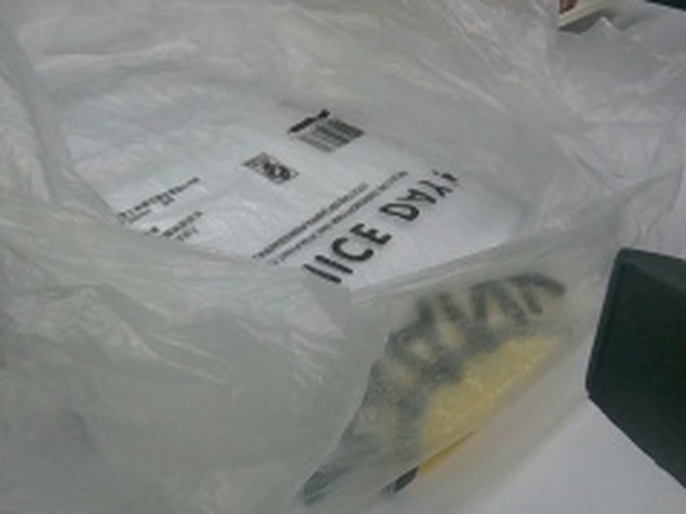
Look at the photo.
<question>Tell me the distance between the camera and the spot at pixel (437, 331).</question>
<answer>The camera is 18.0 cm from the spot at pixel (437, 331).</answer>
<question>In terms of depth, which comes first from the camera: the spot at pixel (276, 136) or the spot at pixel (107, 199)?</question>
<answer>The spot at pixel (107, 199), it seems.</answer>
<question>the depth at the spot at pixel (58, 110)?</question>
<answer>Its depth is about 28.2 cm.</answer>
